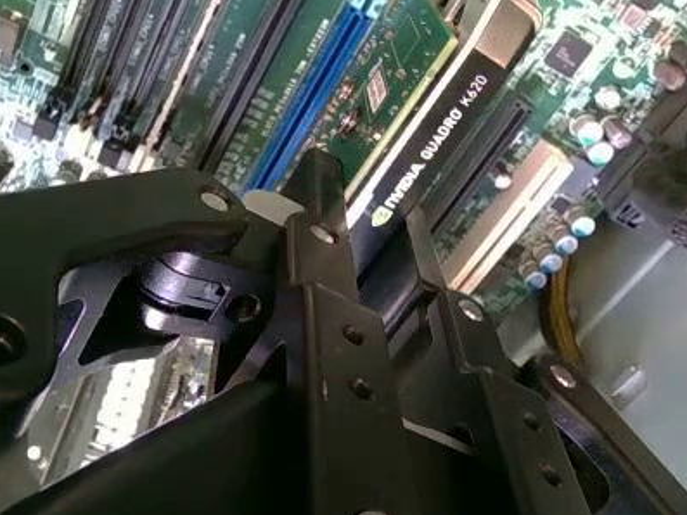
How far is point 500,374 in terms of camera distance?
103mm

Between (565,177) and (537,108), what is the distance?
25mm

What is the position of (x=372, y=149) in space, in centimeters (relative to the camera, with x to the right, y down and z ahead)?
(0.6, -2.1, 13.3)

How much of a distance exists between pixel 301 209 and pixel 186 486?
0.229ft

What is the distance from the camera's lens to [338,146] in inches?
5.92

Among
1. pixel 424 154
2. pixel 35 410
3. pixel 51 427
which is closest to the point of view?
pixel 35 410

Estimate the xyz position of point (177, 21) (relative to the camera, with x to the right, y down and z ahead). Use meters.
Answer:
(-0.050, -0.072, 0.204)

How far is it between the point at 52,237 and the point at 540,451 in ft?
0.218

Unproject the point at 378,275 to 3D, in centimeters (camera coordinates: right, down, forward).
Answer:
(0.7, 0.4, 14.0)

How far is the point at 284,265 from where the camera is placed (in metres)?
0.105

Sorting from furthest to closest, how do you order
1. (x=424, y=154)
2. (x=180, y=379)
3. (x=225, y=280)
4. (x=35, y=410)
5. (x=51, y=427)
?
(x=180, y=379)
(x=51, y=427)
(x=424, y=154)
(x=225, y=280)
(x=35, y=410)

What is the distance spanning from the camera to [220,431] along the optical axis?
0.250 feet

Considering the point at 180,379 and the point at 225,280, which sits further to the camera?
the point at 180,379

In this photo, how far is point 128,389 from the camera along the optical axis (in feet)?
0.732

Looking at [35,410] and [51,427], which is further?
[51,427]

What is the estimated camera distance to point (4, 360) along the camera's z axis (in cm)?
6.7

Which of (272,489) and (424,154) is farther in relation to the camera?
(424,154)

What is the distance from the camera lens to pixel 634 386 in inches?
8.53

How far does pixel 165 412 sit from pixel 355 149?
128 mm

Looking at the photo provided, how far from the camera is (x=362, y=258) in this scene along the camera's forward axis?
0.141m

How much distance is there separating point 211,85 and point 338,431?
0.167 meters

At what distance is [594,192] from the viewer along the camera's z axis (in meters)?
0.243

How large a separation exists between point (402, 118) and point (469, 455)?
0.065m
